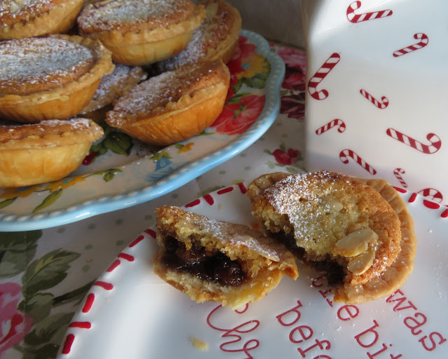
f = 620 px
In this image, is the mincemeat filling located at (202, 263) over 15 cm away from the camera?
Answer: yes
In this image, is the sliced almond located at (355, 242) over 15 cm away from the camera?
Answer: yes
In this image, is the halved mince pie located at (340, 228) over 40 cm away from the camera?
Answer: no
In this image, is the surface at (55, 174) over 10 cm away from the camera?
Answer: yes
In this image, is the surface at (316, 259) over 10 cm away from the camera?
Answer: yes
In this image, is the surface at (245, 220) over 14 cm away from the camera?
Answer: yes
